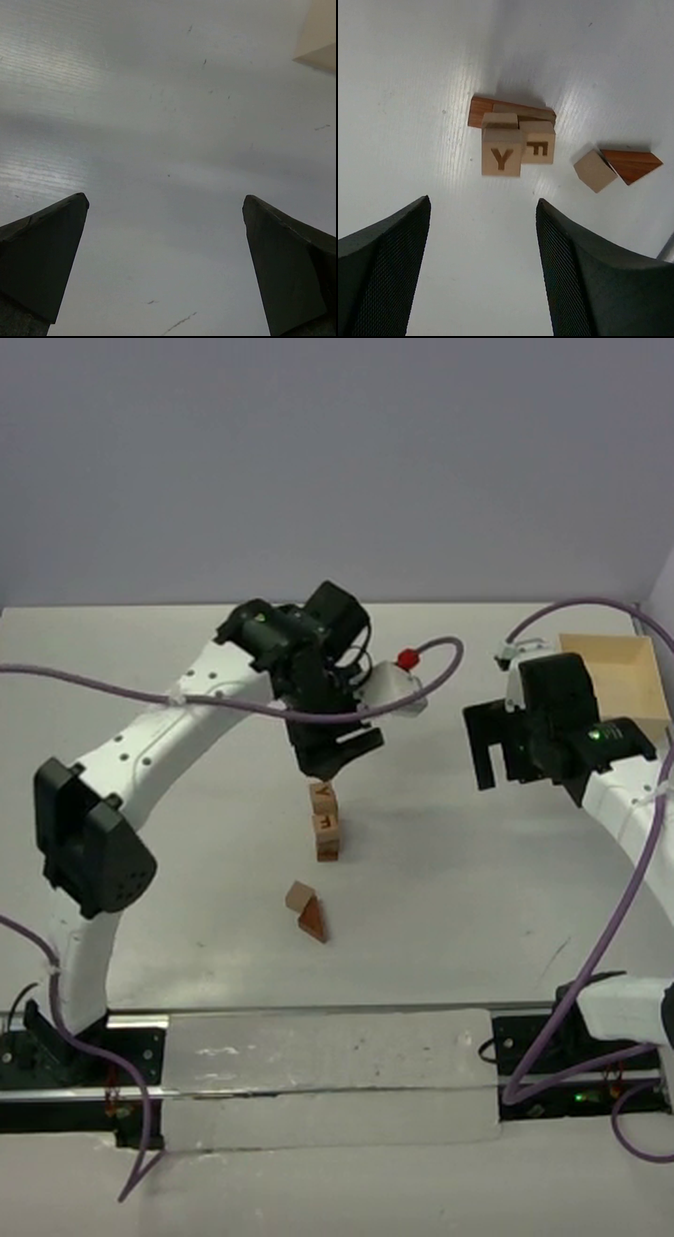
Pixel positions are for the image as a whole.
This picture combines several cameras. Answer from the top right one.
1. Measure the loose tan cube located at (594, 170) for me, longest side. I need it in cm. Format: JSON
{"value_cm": 4.2}
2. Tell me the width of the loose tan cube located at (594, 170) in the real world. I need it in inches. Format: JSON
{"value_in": 1.2}
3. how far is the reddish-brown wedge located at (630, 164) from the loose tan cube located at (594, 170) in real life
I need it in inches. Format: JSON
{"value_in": 1.5}
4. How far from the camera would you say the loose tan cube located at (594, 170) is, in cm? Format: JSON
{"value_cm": 29.3}
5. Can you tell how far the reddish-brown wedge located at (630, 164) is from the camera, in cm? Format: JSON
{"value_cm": 28.7}
